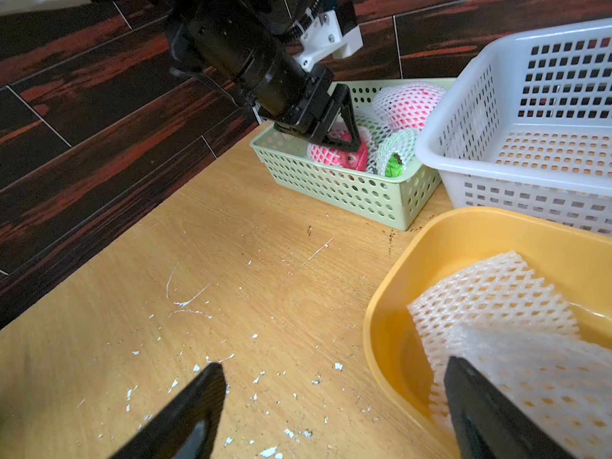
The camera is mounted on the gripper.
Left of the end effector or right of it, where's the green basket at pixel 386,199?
right
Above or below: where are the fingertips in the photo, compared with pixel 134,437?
above
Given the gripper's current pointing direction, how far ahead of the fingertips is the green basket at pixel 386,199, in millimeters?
approx. 212 millimeters
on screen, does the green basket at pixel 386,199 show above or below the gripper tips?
above
